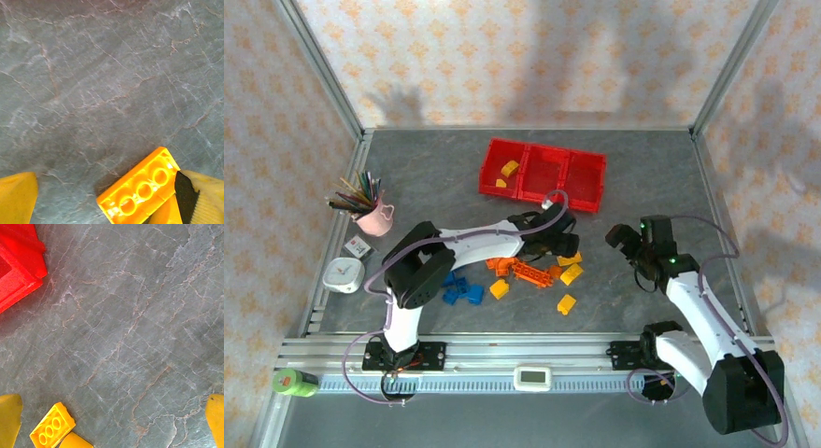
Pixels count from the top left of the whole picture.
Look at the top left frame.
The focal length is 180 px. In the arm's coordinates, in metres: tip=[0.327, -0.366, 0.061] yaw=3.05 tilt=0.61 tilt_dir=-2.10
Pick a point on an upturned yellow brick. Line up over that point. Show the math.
Upturned yellow brick: pixel (139, 193)
Spot straight below the gripper: (88, 164)
Offset right in the image ≈ 0.036 m
Offset up in the image ≈ -0.021 m
Image right, in the arm's axes = (cos(yaw), sin(yaw)) = (cos(3.05), sin(3.05)) = (-0.996, 0.091)
Image up, in the arm's axes = (-sin(yaw), cos(yaw)) = (-0.091, -0.996)
Move = offset right × image right + offset up × image up = 0.036 × (-0.996, 0.091) + (-0.021) × (-0.091, -0.996) = (-0.034, 0.024) m
Target = tip + move = (0.327, -0.366) + (-0.034, 0.024) = (0.293, -0.342) m
Distance to move = √((-0.034)² + 0.024²) = 0.042 m
Already lined up (within 0.02 m)? 0.042 ≥ 0.02, so no
